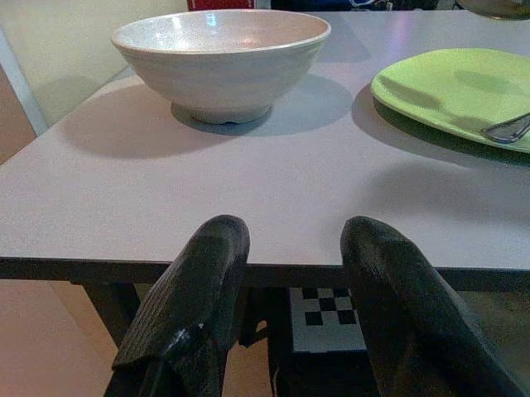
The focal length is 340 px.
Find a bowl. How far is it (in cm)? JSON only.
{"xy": [219, 62], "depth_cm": 20.0}
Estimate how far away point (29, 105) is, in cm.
31.0
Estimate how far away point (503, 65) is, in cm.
35.4
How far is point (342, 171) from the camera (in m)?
0.23
